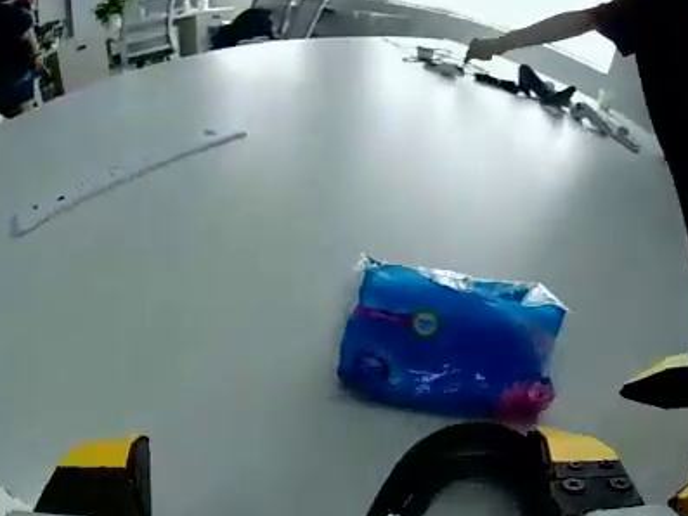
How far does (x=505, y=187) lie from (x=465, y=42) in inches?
81.34

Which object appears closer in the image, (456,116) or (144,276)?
(144,276)

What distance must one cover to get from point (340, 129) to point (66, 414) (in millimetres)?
427

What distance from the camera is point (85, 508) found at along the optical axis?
5.4 cm

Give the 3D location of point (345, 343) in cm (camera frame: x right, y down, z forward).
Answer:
(0.1, 4.7, 19.7)

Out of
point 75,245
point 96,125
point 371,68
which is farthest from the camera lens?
point 371,68

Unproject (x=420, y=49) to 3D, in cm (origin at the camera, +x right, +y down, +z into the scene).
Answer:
(25.3, -68.0, 103.8)

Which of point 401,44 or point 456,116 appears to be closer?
point 456,116

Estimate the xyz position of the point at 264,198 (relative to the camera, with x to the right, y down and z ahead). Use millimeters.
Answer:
(-71, -54, 322)

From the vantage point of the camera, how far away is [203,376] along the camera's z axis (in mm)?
187

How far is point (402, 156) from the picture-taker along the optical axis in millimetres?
414

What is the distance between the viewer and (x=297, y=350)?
208mm

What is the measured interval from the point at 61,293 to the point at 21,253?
0.299 ft

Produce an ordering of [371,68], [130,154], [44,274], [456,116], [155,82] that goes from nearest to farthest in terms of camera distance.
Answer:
[44,274]
[130,154]
[456,116]
[155,82]
[371,68]

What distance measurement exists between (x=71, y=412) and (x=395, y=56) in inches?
42.35

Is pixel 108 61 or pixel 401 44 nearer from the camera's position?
pixel 401 44

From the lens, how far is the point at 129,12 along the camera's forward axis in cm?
202.3

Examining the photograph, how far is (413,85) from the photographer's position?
681 millimetres

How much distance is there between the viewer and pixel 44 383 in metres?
0.16

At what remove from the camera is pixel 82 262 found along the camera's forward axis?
0.790 feet

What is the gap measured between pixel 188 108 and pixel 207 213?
0.30m

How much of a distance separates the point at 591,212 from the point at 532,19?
2016 millimetres

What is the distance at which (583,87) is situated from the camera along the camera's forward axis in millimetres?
1611
